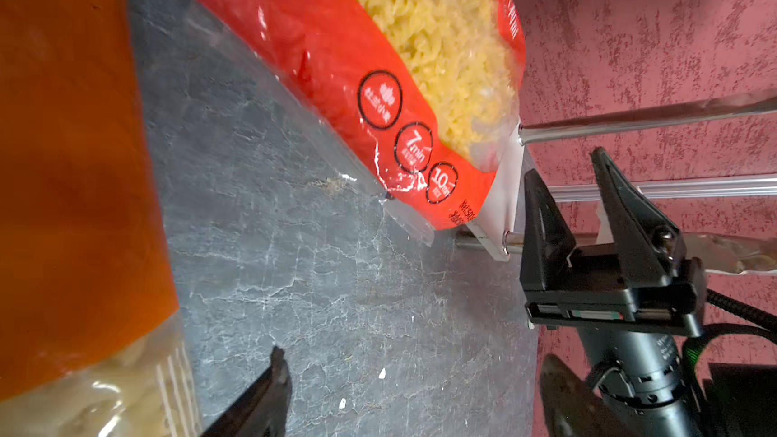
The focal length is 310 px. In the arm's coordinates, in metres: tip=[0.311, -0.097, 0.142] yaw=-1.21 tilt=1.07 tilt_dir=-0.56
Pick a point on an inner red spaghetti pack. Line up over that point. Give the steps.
Inner red spaghetti pack: pixel (384, 26)
Going straight down, the gripper lands at: (213, 314)
Error right in the picture ≈ 0.011 m
Error up in the picture ≈ 0.121 m
Picture right, in the arm's axes = (cos(yaw), sin(yaw)) = (cos(-1.21), sin(-1.21)) = (0.353, -0.936)
Picture up, in the arm's axes = (-sin(yaw), cos(yaw)) = (0.936, 0.353)
Move = error right × picture right + error up × picture up = 0.011 × (0.353, -0.936) + 0.121 × (0.936, 0.353) = (0.117, 0.032) m
New position = tip + move = (0.311, -0.097) + (0.117, 0.032) = (0.428, -0.065) m
Length of the move = √(0.117² + 0.032²) = 0.121 m
Lined up already (within 0.02 m)? 0.121 ≥ 0.02, so no
